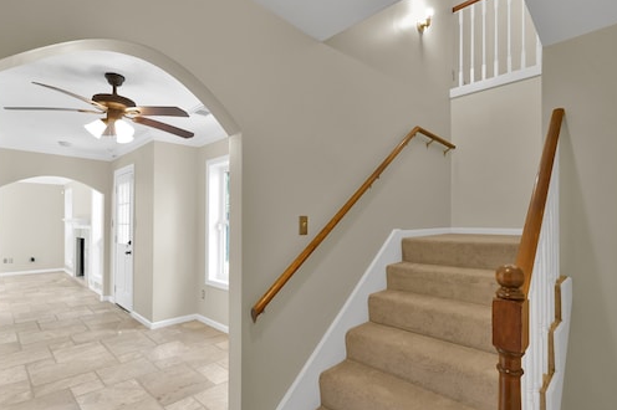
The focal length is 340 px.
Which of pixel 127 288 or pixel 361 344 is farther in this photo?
pixel 127 288

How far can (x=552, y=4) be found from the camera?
1853 millimetres

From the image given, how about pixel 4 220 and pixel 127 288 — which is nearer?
pixel 127 288

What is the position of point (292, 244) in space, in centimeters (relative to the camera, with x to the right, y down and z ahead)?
(-9, 24, 209)

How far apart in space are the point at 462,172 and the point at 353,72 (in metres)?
1.81

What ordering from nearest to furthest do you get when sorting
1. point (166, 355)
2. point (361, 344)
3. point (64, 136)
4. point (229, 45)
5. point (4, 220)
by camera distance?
point (229, 45), point (361, 344), point (166, 355), point (64, 136), point (4, 220)

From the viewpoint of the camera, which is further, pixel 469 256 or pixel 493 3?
pixel 493 3

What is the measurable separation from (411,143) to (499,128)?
104cm

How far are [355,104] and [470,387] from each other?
1.95 m

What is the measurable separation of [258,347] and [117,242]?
489cm

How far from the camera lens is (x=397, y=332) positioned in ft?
7.31

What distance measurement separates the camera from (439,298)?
2321 millimetres

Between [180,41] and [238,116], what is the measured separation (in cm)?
42

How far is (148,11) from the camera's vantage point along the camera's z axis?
1545mm

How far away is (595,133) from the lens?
1.98 meters

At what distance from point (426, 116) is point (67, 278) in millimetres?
9414

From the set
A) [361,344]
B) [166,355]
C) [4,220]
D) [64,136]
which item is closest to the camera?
[361,344]

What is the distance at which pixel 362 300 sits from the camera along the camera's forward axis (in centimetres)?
247

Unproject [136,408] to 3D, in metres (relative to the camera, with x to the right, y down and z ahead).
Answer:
(-1.33, 1.59, 2.64)

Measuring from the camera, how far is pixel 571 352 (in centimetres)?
203

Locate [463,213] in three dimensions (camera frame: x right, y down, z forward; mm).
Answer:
(1675, 93, 3592)

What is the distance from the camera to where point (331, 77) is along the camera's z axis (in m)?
2.39

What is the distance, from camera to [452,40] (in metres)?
3.79
